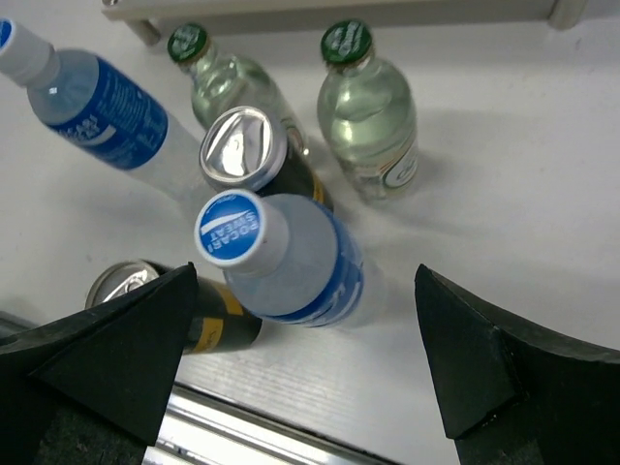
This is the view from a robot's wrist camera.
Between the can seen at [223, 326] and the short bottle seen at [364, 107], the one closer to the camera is the short bottle.
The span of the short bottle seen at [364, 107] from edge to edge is 60 millimeters.
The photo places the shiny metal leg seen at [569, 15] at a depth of 323 millimeters.
